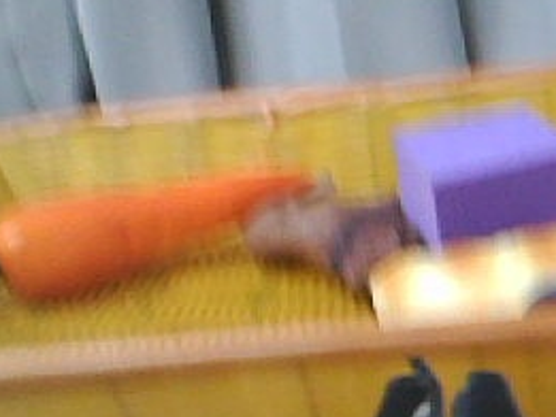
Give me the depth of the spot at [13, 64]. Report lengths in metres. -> around 0.672 metres
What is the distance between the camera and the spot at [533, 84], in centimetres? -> around 47.8 centimetres
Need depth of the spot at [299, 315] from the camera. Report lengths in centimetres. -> around 41.0 centimetres
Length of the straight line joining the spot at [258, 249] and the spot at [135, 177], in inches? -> around 3.9 inches
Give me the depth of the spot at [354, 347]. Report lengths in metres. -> around 0.236 metres
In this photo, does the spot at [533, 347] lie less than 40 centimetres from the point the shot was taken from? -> yes
